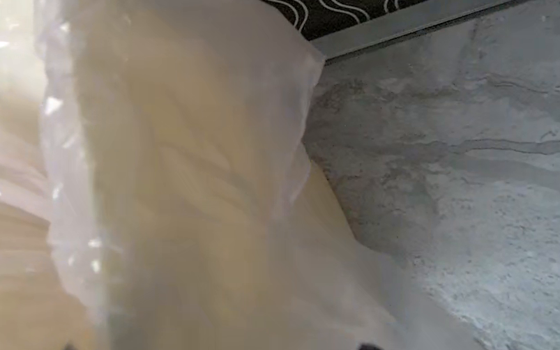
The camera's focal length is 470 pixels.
Seen from the camera, pixel (371, 171) lies at a depth of 344 millimeters.
Seen from the camera, pixel (450, 137) lies at a depth of 327 millimeters.
Seen from the camera, pixel (395, 268) lies at a depth of 325 millimeters.
Seen from the camera, pixel (480, 196) lies at a depth of 313 millimeters.
Seen from the camera, pixel (461, 182) lies at a depth of 319 millimeters.
